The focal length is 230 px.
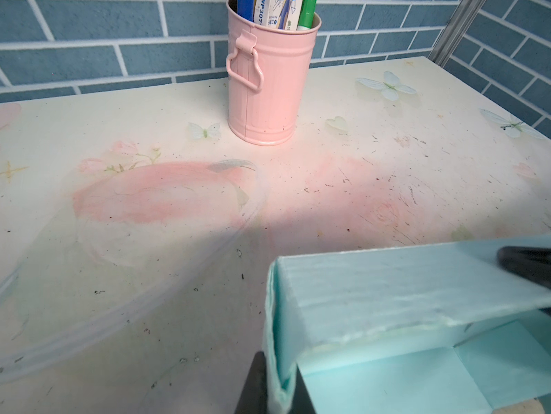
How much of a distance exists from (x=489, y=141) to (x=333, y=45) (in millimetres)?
324

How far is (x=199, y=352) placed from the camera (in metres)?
0.164

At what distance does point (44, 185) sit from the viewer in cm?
22.9

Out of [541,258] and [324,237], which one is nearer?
[541,258]

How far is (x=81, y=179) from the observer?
0.787 feet

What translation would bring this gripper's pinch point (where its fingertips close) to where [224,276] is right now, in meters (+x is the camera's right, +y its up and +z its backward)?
(-0.043, 0.000, -0.111)

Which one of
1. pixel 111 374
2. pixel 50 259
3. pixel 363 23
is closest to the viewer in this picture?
pixel 111 374

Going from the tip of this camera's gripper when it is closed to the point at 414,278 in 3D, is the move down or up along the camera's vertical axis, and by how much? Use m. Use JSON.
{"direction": "up", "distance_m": 0.034}

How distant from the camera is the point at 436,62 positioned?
2.102 ft

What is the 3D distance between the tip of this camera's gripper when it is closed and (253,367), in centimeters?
1.3

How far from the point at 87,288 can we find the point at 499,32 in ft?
2.784

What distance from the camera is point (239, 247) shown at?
220 millimetres

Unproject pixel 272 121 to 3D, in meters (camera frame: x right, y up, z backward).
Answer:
(-0.004, 0.095, -0.292)

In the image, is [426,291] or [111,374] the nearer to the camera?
[426,291]

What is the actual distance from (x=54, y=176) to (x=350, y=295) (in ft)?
1.003

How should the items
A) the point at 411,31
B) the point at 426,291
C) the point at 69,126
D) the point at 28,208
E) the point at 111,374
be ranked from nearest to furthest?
the point at 426,291 < the point at 111,374 < the point at 28,208 < the point at 69,126 < the point at 411,31

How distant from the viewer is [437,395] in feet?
0.521

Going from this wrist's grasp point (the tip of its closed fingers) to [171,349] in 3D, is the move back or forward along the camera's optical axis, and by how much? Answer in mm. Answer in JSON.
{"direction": "forward", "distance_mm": 73}

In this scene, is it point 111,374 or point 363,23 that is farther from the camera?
point 363,23

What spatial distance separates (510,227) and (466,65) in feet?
1.647

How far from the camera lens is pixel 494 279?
3.25 inches

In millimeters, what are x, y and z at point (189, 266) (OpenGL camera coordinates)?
(-76, -50, -202)

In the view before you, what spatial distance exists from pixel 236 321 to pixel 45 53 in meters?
0.371

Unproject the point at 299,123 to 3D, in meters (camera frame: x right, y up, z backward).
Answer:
(0.036, 0.114, -0.357)

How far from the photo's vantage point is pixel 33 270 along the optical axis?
18.1cm

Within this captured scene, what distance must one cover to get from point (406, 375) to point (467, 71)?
72.3 cm

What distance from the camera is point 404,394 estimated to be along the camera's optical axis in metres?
0.157
